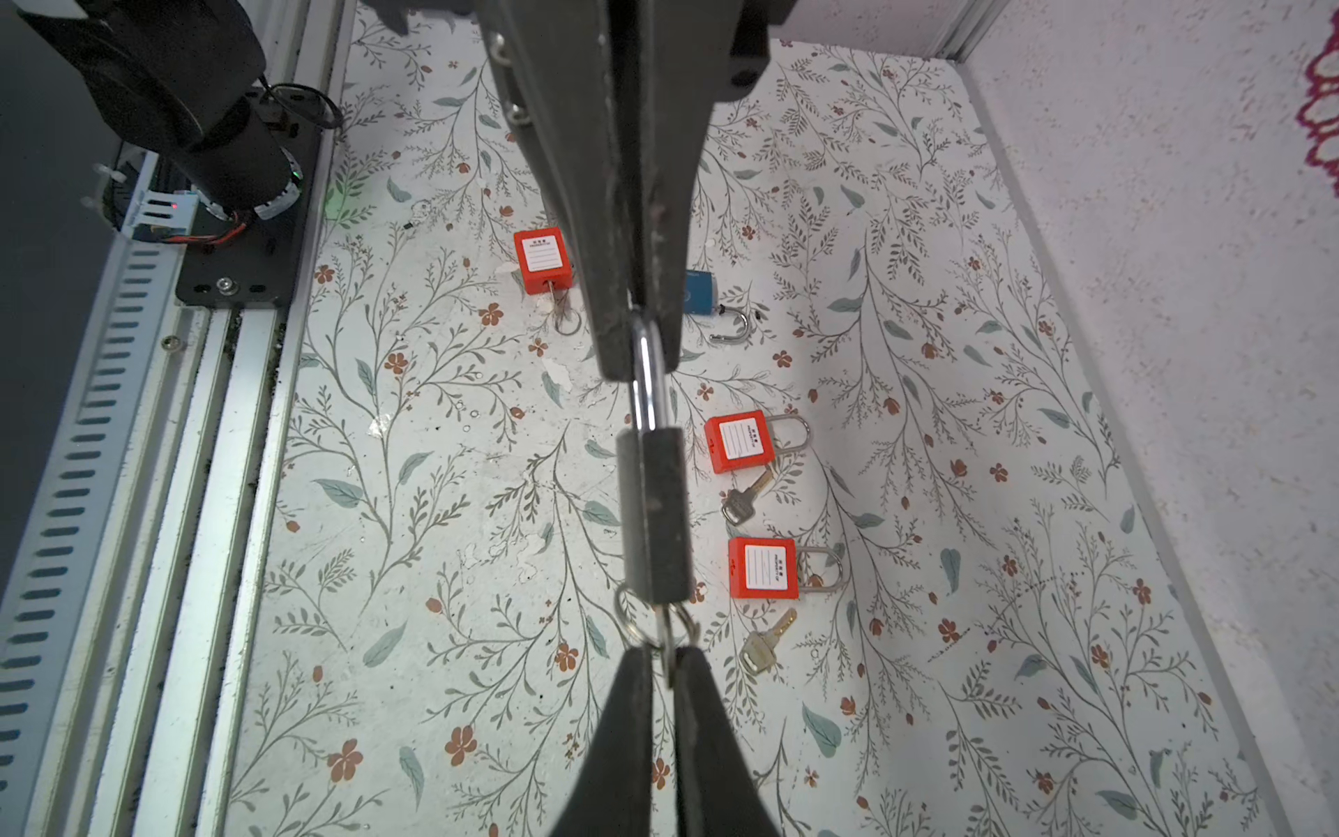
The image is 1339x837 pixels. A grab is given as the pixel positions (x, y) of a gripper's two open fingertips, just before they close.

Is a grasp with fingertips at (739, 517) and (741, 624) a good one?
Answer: Yes

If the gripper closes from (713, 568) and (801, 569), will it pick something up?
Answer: Yes

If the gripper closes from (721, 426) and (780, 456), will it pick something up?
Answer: No

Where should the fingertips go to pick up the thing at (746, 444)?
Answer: [[695, 453], [773, 438]]

